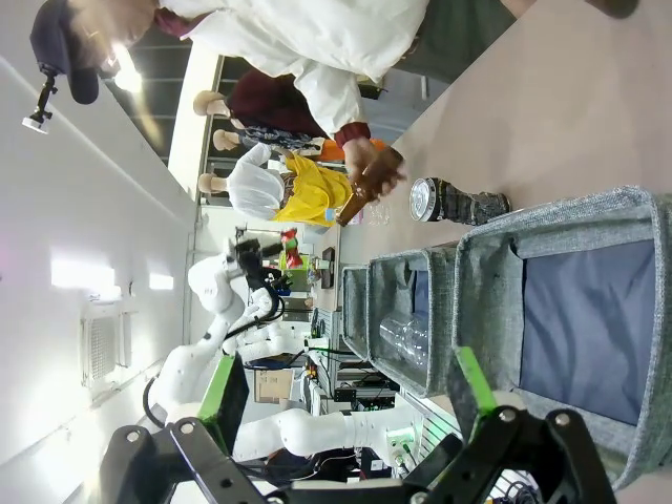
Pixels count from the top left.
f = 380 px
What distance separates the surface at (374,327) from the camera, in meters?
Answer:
It's 0.775 m away.
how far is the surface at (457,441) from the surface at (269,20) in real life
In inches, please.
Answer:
I'd say 34.5 in.
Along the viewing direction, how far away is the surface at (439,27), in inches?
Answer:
Roughly 23.1 in from the viewpoint.
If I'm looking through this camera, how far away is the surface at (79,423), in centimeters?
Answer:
About 209.0 cm.
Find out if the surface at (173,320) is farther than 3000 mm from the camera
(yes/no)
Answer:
yes
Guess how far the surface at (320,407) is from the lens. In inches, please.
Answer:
I'd estimate 91.4 in.
